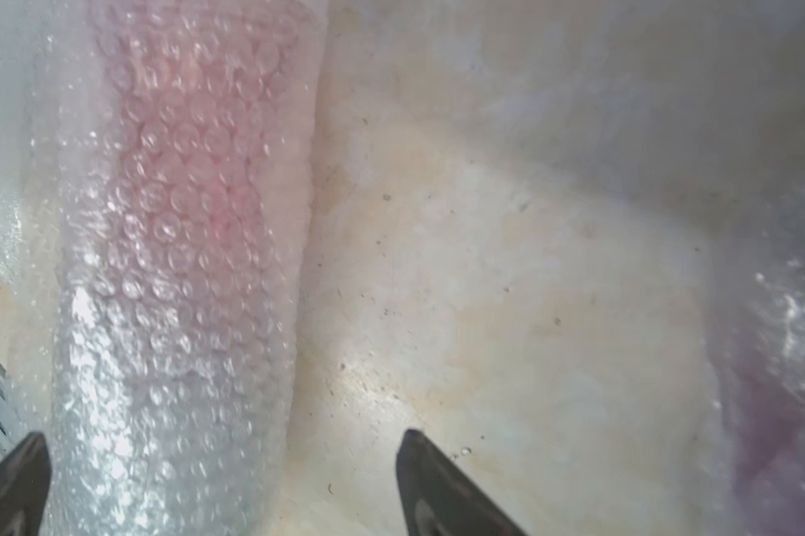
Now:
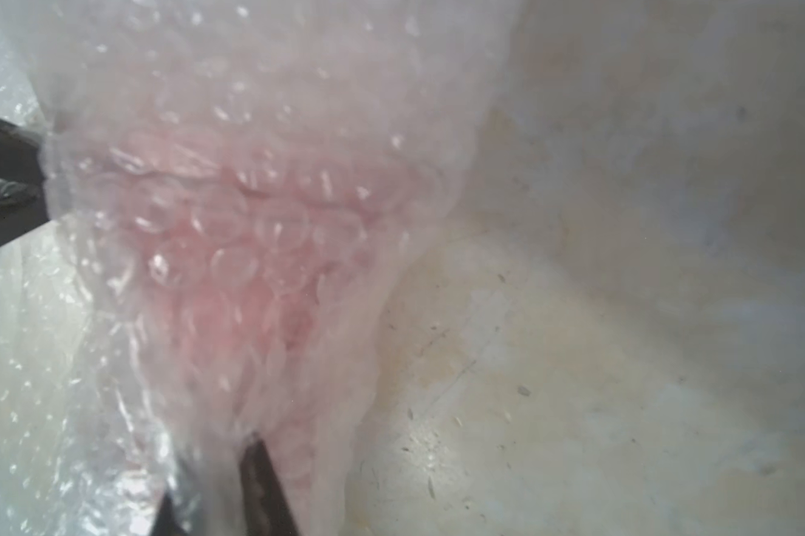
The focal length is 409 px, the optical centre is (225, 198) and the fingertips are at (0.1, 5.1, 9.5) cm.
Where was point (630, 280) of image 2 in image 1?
[436, 103]
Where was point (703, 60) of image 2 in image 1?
out of view
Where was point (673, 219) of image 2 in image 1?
[453, 57]
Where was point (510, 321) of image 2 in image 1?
[373, 149]
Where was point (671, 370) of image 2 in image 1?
[466, 157]
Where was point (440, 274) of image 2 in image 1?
[329, 127]
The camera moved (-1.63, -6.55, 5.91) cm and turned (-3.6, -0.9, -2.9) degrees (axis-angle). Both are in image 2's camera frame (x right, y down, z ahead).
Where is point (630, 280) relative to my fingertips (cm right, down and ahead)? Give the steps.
Match in image 1: (436, 103)
Lens distortion: small
Corrected for the turn = (436, 103) rotated by (3.6, 0.9, 2.9) degrees = (453, 86)
Shift in y = 86 - 280 = -194 px
Pixels from centre = 86 - 198 = -112 px
Depth = (focal length * move down - pixels from centre * move ahead) / shift = (409 * (-6.55) - (-112) * 5.91) / (-194) = (-2678.95 - (-661.92)) / (-194) = -2017.03 / (-194) = 10.4 cm
Right of the camera ~ 10.3 cm
Down from the camera ~ 1.9 cm
From the fingertips = (right, down, depth) - fingertips = (10.3, 1.9, 10.4) - (0.1, 5.1, 9.5) = (10.2, -3.2, 0.9) cm
Would the fingertips close on that exact spot? no
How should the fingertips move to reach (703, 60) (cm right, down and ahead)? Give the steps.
Match in image 1: out of view, so can't triangulate
Depth by eye ~ 10.0 cm
Right of the camera ~ 11.7 cm
Down from the camera ~ -3.2 cm
From the fingertips = (right, down, depth) - fingertips = (11.7, -3.2, 10.0) - (0.1, 5.1, 9.5) = (11.6, -8.3, 0.5) cm
Would the fingertips close on that exact spot? no
